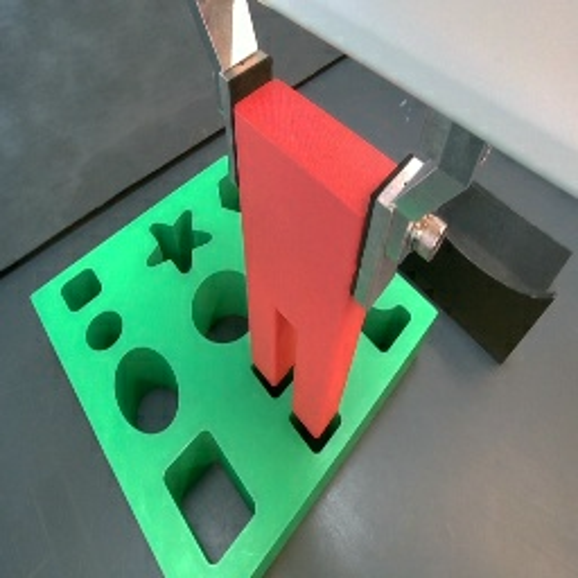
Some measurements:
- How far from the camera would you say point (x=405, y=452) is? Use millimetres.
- About 276mm.
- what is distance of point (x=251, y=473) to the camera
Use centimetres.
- About 22.1cm.
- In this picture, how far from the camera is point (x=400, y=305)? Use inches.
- About 11.1in.
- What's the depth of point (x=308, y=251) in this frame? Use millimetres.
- About 139mm.
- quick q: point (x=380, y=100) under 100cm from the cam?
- Yes.
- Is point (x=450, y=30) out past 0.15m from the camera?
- No.
